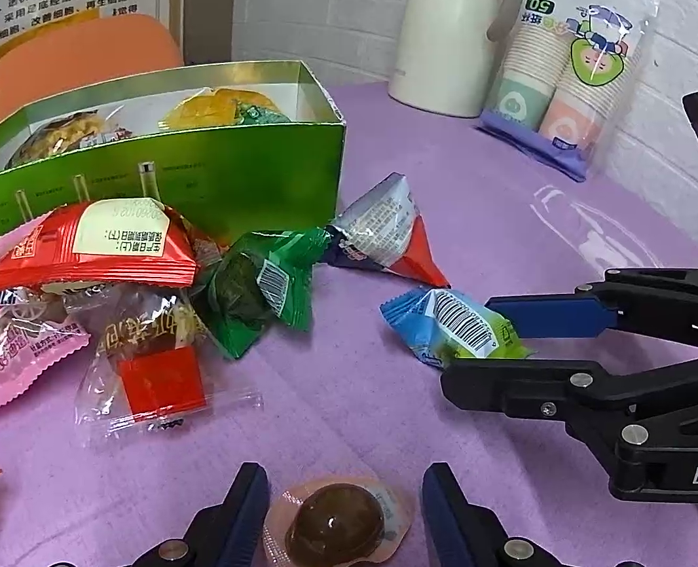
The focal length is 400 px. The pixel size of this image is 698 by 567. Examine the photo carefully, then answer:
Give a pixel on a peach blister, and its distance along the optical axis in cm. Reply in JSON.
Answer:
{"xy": [338, 528], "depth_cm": 10.1}

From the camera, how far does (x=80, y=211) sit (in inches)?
4.82

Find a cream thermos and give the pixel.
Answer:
[449, 27]

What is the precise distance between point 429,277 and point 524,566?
14.9cm

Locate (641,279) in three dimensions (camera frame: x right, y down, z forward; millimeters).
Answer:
(128, -9, 145)

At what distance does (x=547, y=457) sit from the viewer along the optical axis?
13.5 centimetres

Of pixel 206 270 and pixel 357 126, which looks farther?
pixel 357 126

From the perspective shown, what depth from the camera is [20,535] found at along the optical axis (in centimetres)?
8.3

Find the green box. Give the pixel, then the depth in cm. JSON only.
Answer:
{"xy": [148, 184], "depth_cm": 17.5}

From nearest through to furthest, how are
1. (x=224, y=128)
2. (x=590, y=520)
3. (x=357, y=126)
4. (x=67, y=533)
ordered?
(x=67, y=533), (x=590, y=520), (x=224, y=128), (x=357, y=126)

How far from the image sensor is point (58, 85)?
46.0 centimetres

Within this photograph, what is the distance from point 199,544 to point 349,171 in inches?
10.70

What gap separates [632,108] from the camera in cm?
37.5

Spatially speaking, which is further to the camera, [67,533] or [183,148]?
[183,148]

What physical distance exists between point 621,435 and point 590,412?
19 mm

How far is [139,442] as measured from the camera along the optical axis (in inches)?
4.76

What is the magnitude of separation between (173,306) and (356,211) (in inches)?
3.72

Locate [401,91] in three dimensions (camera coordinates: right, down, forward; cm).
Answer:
(6.7, -25.8, 49.0)

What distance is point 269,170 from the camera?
0.188 m

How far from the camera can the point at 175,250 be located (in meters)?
0.126
